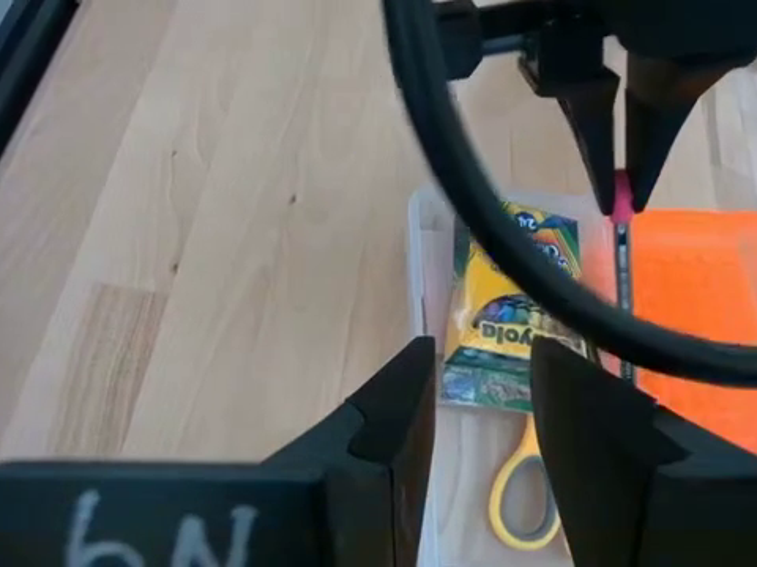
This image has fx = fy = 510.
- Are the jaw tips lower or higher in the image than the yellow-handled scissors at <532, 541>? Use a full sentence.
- In the image, the jaw tips appear higher than the yellow-handled scissors at <532, 541>.
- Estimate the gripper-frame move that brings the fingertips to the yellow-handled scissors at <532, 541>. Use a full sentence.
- In the tool frame, the yellow-handled scissors at <532, 541> are offset from the fingertips by 1.7 in right, 6.4 in down and 4.1 in forward.
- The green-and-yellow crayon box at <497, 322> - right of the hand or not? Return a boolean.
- true
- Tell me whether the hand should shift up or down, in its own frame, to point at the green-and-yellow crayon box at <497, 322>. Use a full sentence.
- To aim directly at the green-and-yellow crayon box at <497, 322>, the end effector must shift, in its own frame, down.
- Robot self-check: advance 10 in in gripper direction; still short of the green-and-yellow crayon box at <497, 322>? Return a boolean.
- false
